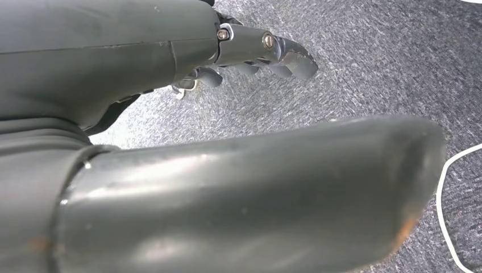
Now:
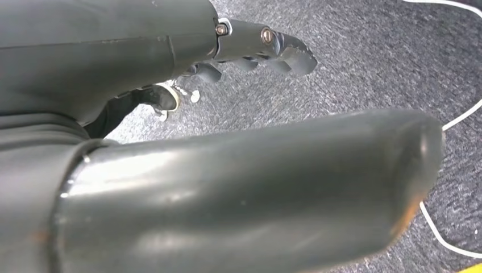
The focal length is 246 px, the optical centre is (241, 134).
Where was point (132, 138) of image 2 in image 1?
[147, 112]
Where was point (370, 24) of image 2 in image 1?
[415, 23]
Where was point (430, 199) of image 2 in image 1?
[452, 219]
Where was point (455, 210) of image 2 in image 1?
[478, 233]
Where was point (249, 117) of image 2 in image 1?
[268, 106]
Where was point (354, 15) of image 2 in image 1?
[398, 11]
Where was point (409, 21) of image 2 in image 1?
[460, 24]
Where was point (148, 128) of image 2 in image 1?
[164, 105]
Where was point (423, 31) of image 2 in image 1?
[475, 36]
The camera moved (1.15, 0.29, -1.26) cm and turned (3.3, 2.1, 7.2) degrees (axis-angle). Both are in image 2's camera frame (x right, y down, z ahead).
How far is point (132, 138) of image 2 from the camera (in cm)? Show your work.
Same point in image 1: (147, 112)
Lens distortion: small
Without the rotation = (147, 112) rotated by (-3.3, -2.1, -7.2) degrees = (136, 139)
Disparity in x = 136 − 132 = 4 px, too small to triangulate
Depth by eye ≈ 50.6 cm
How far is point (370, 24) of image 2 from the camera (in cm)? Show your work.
Same point in image 1: (415, 23)
Lens distortion: small
Without the rotation = (415, 23) rotated by (-3.3, -2.1, -7.2) degrees = (384, 23)
Disparity in x = 384 − 370 = 14 px
Pixels from centre = 384 − 241 = 143 px
Depth = (focal length × move right − pixels from centre × move ahead) / disparity = (246 × 1.15 − 143 × (-1.26)) / 14 = (282.9 − (-180.18)) / 14 = 463.08 / 14 = 33.1 cm
